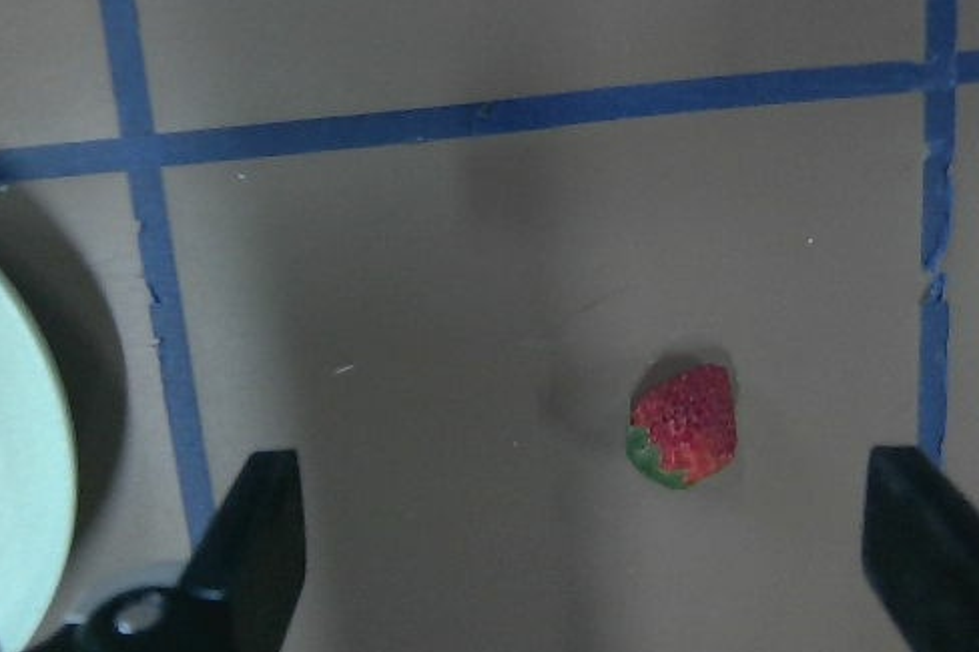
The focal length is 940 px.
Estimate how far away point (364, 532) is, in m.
0.302
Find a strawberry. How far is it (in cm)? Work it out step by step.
Location: (683, 438)
Endpoints: (682, 374), (682, 488)
Size in pixels = 488 - 374 = 114 px
Physical size ≈ 3.4 cm
Depth = focal length * physical size / size in pixels = 940 * 3.4 / 114 = 28.0 cm
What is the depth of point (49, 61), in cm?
26.3
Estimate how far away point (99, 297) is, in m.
0.278
